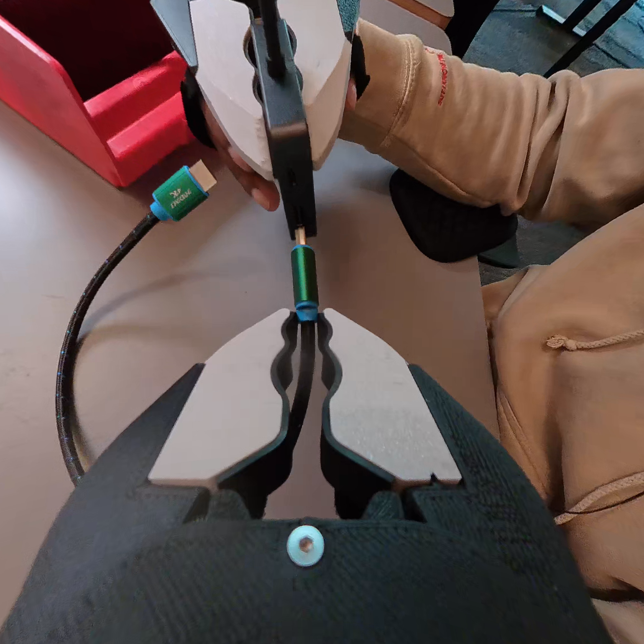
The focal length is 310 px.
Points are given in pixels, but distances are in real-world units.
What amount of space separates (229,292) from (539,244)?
1948 mm

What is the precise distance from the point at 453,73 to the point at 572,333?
25.0 centimetres

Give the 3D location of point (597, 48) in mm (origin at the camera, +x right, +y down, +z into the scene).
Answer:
(2116, -2100, 2598)

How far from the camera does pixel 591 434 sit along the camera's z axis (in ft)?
0.866

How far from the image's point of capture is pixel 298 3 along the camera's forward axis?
0.468 feet

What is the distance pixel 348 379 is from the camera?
0.292ft

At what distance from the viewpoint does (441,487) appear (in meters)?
0.063

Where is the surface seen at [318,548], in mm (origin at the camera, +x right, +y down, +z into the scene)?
(-1, 37, 49)

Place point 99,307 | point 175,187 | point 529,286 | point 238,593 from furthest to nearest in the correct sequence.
point 529,286 → point 99,307 → point 175,187 → point 238,593

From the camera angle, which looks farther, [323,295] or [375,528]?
[323,295]

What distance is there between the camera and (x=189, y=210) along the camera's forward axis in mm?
179

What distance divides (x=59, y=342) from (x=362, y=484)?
0.230 metres

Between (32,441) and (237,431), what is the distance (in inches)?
7.87

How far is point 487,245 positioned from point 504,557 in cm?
38.8

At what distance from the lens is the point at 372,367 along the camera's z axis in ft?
0.311

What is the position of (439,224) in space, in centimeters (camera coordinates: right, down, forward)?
(12.6, -10.4, 34.8)

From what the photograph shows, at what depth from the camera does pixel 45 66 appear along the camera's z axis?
14.9 cm

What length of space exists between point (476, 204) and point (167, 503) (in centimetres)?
40.4

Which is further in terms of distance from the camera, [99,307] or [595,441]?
[595,441]

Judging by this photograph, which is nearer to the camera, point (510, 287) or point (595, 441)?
point (595, 441)

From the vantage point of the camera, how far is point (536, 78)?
30.8 centimetres

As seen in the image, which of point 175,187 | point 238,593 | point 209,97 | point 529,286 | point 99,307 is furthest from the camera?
point 529,286

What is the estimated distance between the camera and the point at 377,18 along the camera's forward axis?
1.425 ft
